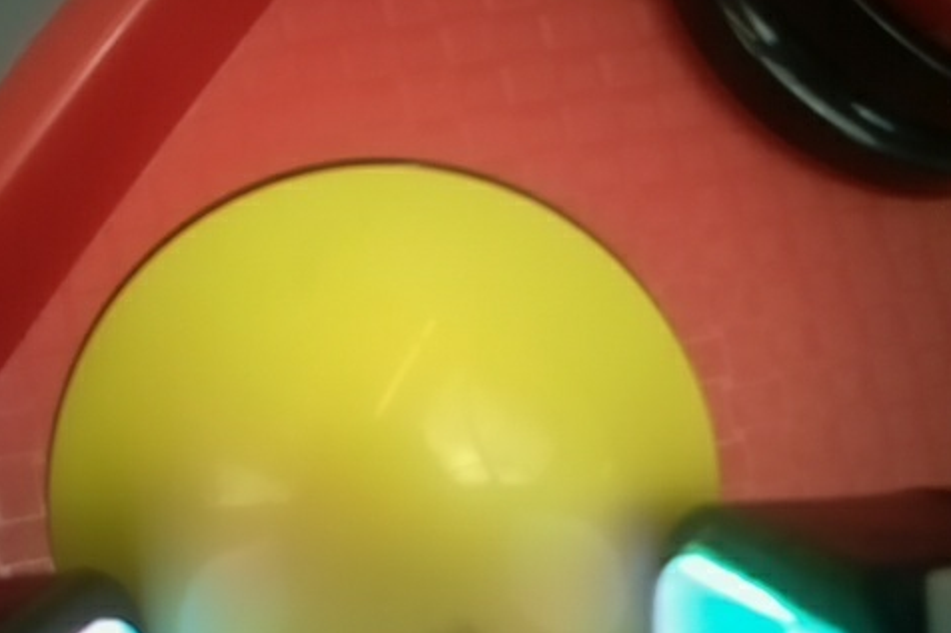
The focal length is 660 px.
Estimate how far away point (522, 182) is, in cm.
10.4
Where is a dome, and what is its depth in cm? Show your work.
Position in the image: (396, 448)
Edge pixels: (151, 632), (675, 336)
Span in pixels = √((675 − 151)² + (632 − 336)²) = 602 px
Physical span ≈ 6.2 cm
Distance = focal length × physical span ÷ span in pixels = 660 × 6.2 ÷ 602 = 6.8 cm
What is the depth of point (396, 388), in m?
0.064
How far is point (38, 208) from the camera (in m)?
0.091
